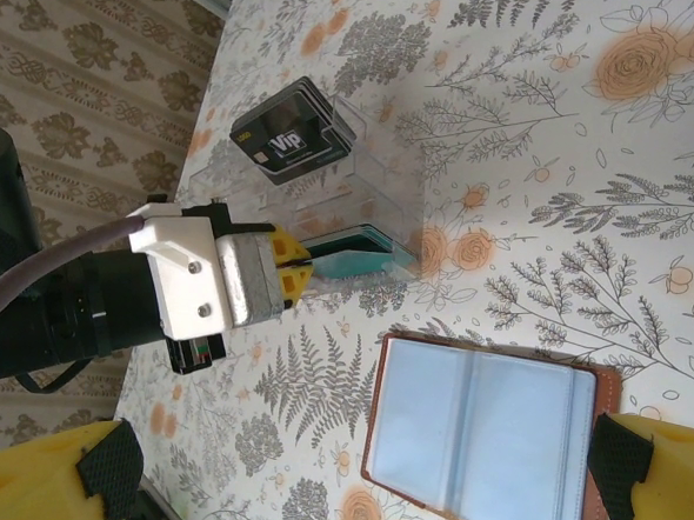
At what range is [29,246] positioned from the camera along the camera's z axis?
0.208 metres

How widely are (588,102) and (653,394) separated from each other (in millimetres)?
171

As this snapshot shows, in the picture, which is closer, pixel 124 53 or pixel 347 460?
pixel 347 460

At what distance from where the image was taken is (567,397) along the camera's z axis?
234 millimetres

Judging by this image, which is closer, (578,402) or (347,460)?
(578,402)

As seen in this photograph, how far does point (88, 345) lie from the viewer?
0.790 ft

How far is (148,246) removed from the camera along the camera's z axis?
19.0 centimetres

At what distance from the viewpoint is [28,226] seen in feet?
0.672

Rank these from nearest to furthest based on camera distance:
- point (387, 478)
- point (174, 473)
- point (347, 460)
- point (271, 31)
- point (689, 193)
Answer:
point (689, 193), point (387, 478), point (347, 460), point (174, 473), point (271, 31)

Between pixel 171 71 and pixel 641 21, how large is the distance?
0.705m

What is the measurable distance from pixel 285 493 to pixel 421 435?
0.158 metres

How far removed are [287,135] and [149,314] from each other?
153 mm

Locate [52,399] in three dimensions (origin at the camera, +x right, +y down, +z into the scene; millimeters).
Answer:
(-436, 207, 684)

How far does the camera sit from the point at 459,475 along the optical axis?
0.266 meters

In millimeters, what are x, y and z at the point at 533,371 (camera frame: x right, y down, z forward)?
(103, 62, 250)

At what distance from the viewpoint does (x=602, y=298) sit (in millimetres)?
241

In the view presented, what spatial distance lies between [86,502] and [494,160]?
0.297 metres

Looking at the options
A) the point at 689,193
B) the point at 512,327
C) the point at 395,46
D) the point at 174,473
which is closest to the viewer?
the point at 689,193

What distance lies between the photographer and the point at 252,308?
0.660ft

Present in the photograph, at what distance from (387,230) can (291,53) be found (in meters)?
0.349

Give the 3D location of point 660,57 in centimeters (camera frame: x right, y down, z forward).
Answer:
(17.5, -11.3, 25.0)

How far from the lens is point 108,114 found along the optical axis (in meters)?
0.709

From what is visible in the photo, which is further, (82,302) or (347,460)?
(347,460)
